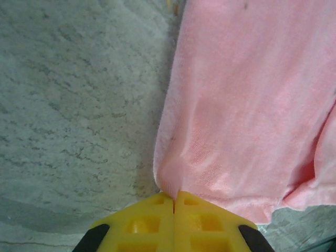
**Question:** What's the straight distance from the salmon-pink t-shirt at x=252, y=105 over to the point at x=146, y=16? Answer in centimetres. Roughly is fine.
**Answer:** Approx. 6 cm

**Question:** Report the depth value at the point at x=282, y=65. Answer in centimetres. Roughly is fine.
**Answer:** Approx. 10 cm

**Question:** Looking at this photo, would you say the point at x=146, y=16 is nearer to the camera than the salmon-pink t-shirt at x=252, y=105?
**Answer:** Yep

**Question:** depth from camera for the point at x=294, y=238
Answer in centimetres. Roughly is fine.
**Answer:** Approx. 22 cm

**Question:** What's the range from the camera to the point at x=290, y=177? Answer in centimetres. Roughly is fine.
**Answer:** Approx. 14 cm

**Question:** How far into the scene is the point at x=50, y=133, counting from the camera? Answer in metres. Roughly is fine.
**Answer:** Approx. 0.07 m

